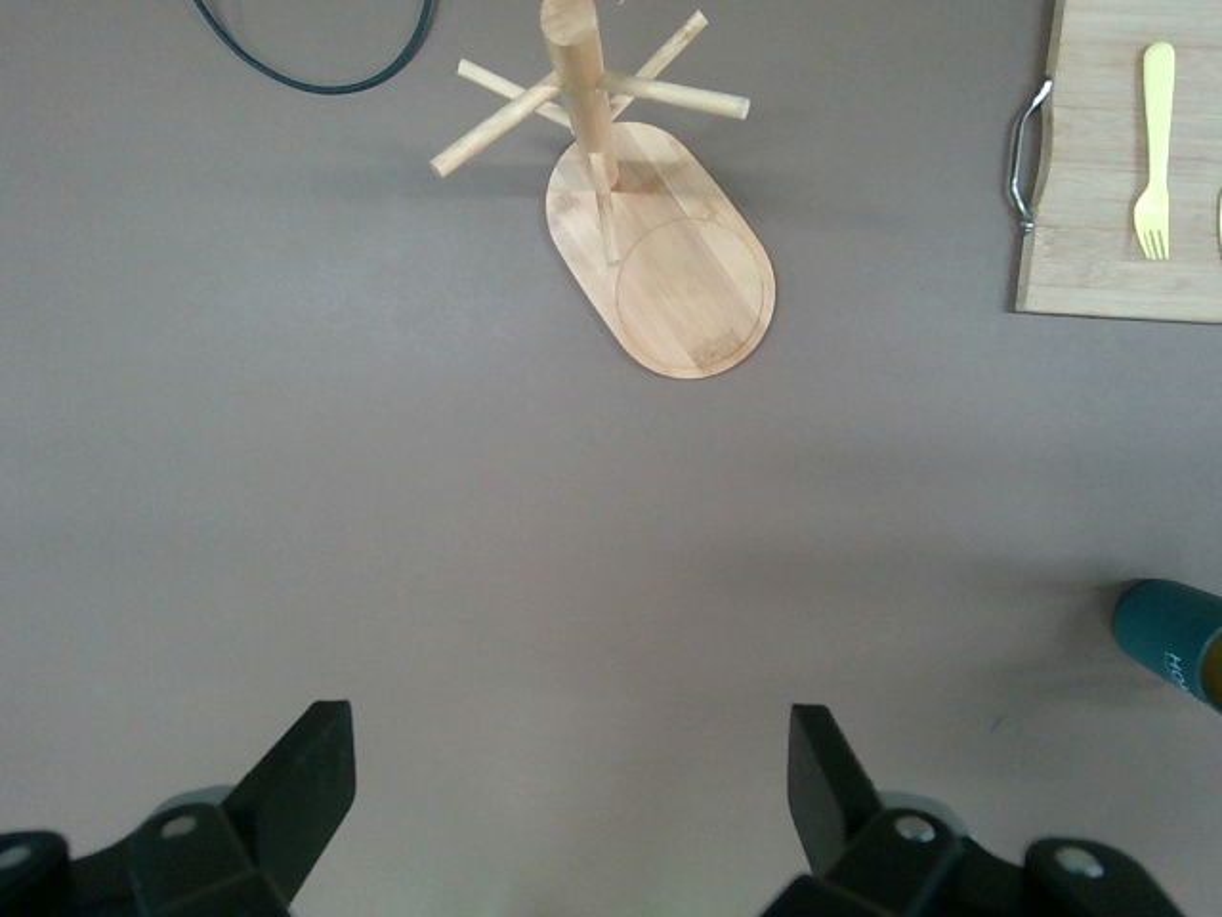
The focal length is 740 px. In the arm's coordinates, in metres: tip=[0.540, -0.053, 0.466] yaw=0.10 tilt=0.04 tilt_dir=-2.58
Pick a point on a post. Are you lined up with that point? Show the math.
Post: at (566, 48)
Going straight down, the gripper lands at: (623, 482)
Offset right in the image ≈ -0.013 m
Offset up in the image ≈ 0.230 m
Image right, in the arm's axes = (cos(yaw), sin(yaw)) = (cos(0.10), sin(0.10)) = (0.995, 0.100)
Image up, in the arm's axes = (-sin(yaw), cos(yaw)) = (-0.100, 0.995)
Move = offset right × image right + offset up × image up = -0.013 × (0.995, 0.100) + 0.230 × (-0.100, 0.995) = (-0.036, 0.228) m
Target = tip + move = (0.540, -0.053) + (-0.036, 0.228) = (0.504, 0.175) m
Distance to move = √((-0.036)² + 0.228²) = 0.231 m
Lined up (within 0.02 m)? 0.231 ≥ 0.02, so no
